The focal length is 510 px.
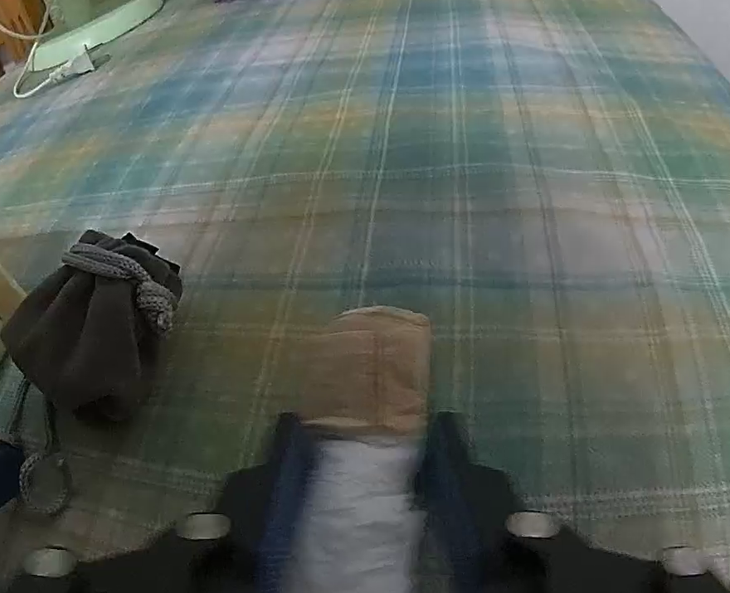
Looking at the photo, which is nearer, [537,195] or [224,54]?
[537,195]

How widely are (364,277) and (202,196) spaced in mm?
91

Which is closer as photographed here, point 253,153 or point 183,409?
point 183,409

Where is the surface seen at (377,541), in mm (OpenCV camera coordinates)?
(3, 49, 94)

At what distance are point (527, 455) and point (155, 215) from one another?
0.176 m

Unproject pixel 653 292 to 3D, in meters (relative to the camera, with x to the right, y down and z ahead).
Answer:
(0.092, -0.002, 0.146)

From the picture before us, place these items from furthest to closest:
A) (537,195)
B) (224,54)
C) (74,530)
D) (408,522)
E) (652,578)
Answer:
(224,54), (537,195), (74,530), (408,522), (652,578)

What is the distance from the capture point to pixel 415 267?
166mm

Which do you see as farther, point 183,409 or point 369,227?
point 369,227

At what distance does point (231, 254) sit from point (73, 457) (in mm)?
92

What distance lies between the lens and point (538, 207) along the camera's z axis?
0.581ft

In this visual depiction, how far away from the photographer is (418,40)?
0.292m

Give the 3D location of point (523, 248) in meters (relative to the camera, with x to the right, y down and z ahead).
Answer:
(0.053, -0.016, 0.165)

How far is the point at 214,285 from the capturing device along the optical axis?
0.574 feet

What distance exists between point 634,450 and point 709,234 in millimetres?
96

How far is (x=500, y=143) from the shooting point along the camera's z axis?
20.6cm

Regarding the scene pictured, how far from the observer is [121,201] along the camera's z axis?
22.1 centimetres

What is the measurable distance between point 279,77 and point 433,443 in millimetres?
246

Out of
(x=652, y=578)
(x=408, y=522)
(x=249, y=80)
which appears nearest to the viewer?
(x=652, y=578)

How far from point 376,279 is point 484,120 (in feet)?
0.345

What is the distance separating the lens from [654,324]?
138mm

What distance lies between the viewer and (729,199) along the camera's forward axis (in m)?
0.168

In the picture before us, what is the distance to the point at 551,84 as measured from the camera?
23.7cm
